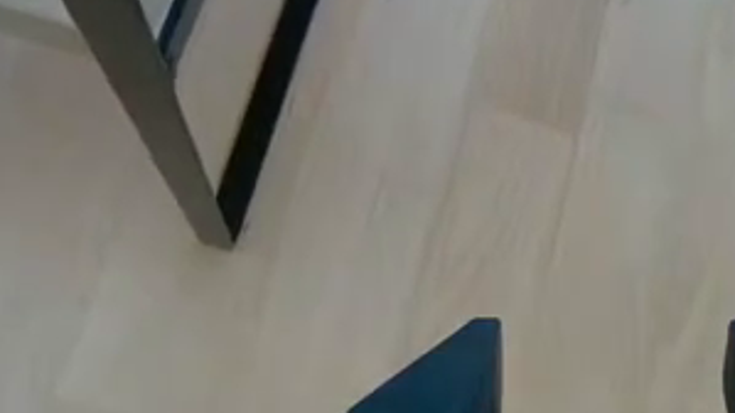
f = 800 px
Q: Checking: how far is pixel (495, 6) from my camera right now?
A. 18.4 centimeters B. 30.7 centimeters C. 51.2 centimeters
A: B
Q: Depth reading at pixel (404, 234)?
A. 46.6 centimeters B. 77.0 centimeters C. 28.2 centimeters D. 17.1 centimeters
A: C
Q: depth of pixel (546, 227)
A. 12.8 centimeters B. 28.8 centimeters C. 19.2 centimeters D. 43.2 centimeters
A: B
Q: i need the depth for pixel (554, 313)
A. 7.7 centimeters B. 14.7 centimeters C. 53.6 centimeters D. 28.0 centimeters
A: D
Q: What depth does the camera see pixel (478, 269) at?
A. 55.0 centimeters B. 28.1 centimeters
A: B
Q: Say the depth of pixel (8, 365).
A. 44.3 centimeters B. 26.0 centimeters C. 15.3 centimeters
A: B
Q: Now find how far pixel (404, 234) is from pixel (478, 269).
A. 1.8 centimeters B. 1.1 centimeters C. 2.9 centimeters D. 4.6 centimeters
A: C
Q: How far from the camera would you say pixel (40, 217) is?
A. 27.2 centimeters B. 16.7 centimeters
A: A
